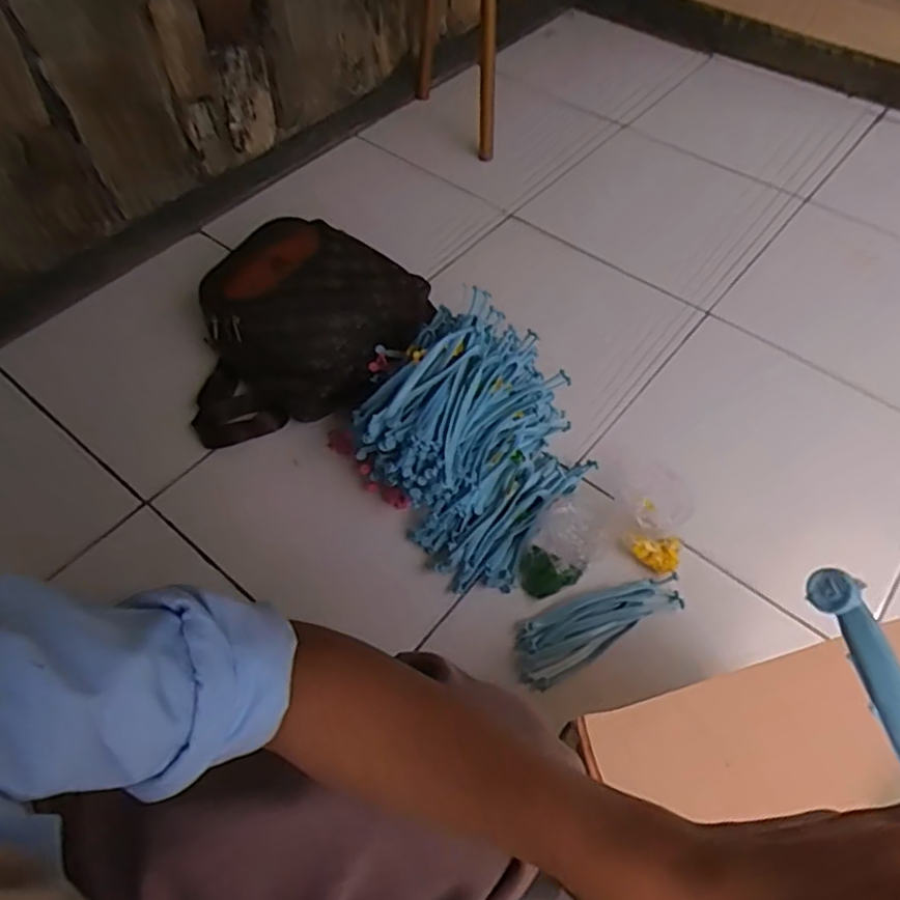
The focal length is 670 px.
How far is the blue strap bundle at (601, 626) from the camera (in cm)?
77.6
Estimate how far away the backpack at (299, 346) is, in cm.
93.6
